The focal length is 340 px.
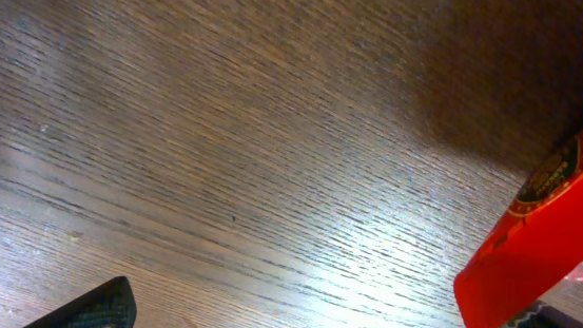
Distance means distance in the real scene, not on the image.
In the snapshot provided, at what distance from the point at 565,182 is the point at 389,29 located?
59mm

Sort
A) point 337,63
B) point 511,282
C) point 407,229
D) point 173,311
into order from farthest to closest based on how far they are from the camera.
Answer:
point 173,311
point 407,229
point 337,63
point 511,282

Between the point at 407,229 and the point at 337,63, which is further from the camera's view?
the point at 407,229

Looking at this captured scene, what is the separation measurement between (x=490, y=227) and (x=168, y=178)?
122 mm

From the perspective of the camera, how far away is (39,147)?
0.120 m

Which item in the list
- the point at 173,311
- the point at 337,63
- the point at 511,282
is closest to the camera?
the point at 511,282

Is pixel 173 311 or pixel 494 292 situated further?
pixel 173 311

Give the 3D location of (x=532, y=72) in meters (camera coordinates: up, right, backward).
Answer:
(0.028, 0.073, -0.100)

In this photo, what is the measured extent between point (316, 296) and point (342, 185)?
0.058 m

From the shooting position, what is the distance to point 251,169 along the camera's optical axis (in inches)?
4.74

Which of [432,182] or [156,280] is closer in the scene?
[432,182]

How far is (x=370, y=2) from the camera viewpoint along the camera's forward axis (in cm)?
9.4

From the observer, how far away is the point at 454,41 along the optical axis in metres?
0.097

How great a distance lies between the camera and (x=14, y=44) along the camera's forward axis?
0.105 metres

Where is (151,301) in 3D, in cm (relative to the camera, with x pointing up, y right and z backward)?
(-6.2, -6.3, -15.5)

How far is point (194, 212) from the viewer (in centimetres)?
13.0

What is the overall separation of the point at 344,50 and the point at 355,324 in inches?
4.84

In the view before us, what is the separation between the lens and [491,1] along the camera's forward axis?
0.092m

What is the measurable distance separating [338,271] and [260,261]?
0.033 meters

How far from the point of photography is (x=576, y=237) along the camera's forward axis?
66 millimetres

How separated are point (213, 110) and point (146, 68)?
2.3cm

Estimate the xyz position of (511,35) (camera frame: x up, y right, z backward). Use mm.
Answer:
(37, 63, -96)

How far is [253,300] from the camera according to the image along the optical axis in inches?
5.98
